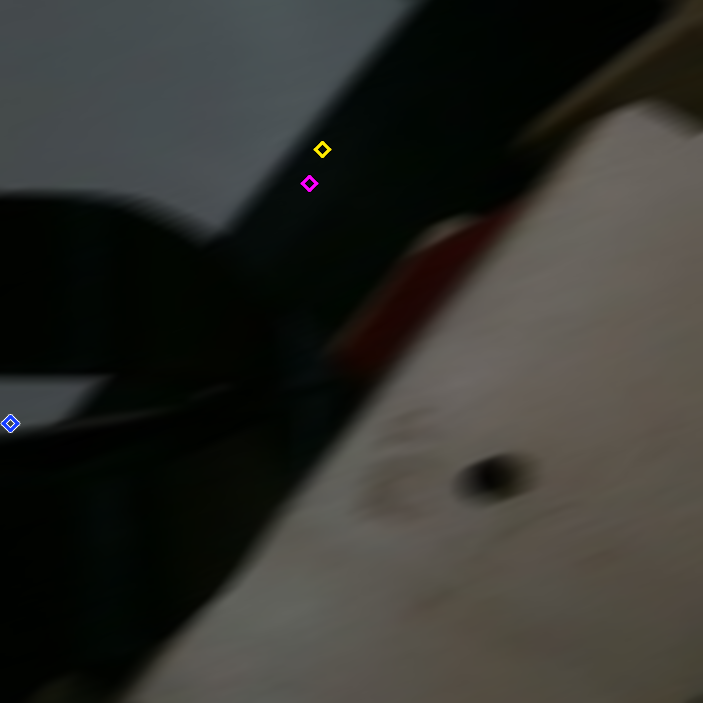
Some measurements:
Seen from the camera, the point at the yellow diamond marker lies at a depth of 21.5 cm.
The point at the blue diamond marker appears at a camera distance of 20.0 cm.
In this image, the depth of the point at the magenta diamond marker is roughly 21.4 cm.
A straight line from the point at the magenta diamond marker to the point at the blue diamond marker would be 10.1 cm long.
